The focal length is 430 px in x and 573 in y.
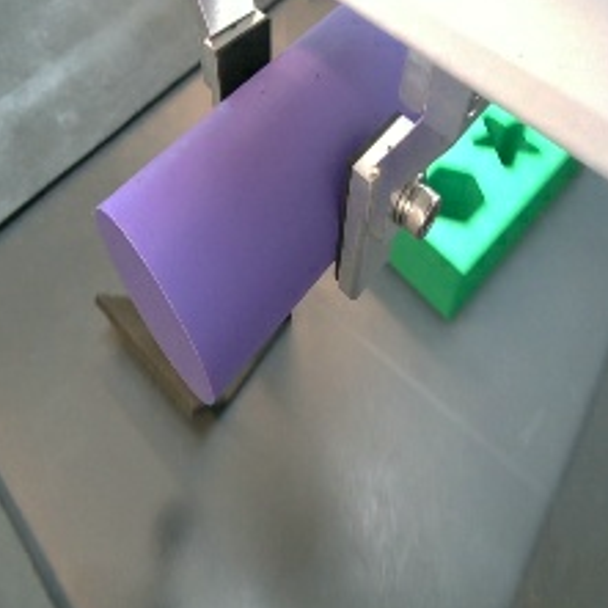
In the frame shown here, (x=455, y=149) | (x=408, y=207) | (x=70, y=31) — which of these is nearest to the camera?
(x=408, y=207)

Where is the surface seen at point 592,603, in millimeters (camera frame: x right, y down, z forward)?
(151, 118, 237)

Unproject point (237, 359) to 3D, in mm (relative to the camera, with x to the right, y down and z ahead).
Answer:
(-17, 11, 111)

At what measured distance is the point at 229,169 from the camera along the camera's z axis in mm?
107

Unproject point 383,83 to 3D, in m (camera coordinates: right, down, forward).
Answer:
(0.024, -0.049, 0.127)

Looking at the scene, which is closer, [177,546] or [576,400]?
[177,546]

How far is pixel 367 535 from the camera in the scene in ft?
0.947

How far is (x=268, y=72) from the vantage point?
12.5cm

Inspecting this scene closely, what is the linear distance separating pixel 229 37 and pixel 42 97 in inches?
16.43

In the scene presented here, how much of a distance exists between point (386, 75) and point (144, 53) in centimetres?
46.2

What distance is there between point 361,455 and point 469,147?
0.724 feet

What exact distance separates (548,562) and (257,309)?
24.8cm

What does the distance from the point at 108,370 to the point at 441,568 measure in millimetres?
272

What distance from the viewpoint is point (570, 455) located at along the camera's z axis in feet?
1.014

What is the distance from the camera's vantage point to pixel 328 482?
0.304m

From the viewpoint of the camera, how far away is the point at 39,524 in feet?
0.969

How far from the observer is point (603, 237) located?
1.289 ft

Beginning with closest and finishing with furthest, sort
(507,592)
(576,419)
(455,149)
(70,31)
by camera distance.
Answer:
(507,592) → (576,419) → (455,149) → (70,31)

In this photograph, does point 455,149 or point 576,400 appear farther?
point 455,149

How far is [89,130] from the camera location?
46.2 cm

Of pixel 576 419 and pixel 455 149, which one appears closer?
pixel 576 419

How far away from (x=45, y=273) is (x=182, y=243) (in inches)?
14.52

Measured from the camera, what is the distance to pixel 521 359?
0.343 meters
